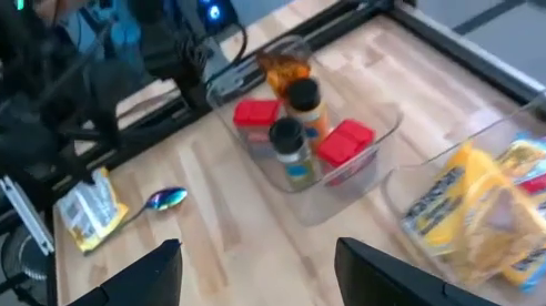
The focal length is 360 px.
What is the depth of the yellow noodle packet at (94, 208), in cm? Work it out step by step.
Actual size ≈ 10.1 cm
Endpoints: (65, 226), (116, 196)
Size in pixels = √((116 - 65)² + (226 - 196)²) = 59 px
Depth = focal length · actual size / size in pixels = 360 · 10.1 / 59 = 61.6 cm
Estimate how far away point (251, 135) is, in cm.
53.8
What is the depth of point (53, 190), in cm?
71.5
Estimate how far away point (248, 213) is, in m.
0.537
